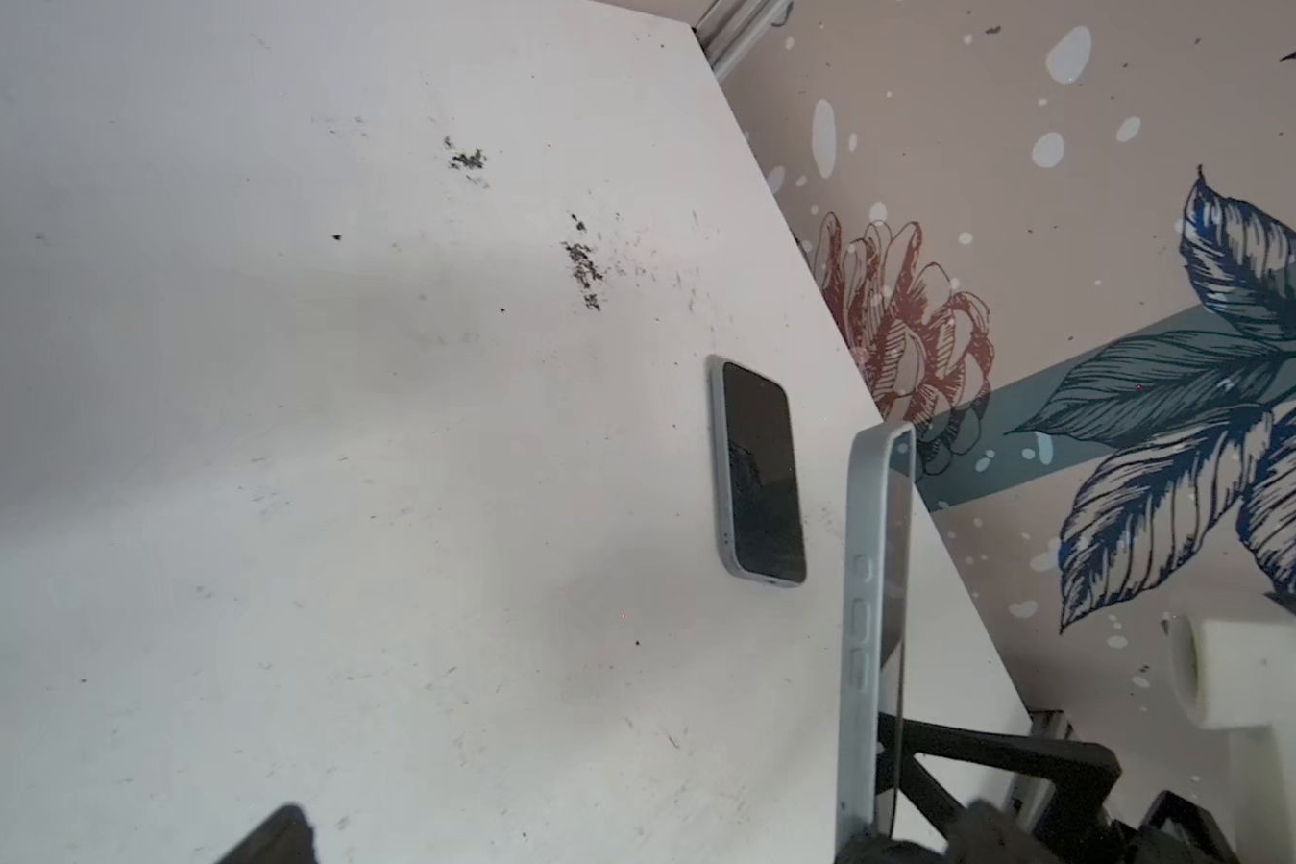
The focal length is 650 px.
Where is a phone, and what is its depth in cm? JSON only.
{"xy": [752, 443], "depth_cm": 46.0}
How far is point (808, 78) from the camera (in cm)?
63.4
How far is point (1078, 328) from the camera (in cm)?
54.0
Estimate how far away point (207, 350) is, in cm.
26.8
